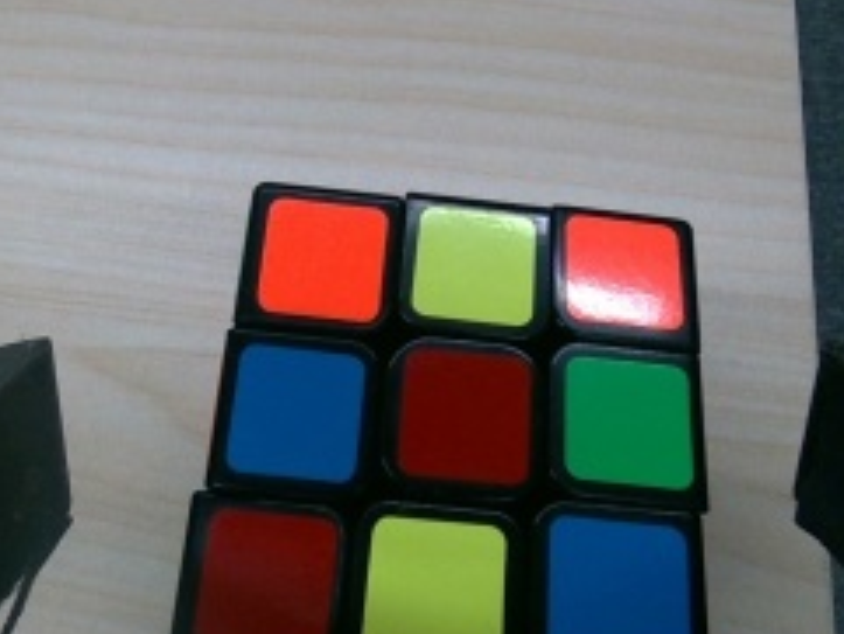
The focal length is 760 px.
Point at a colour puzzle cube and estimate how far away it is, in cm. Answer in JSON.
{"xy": [450, 506], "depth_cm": 8.8}
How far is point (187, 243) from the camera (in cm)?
16.1
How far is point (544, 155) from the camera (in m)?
0.166
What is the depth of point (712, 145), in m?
0.165
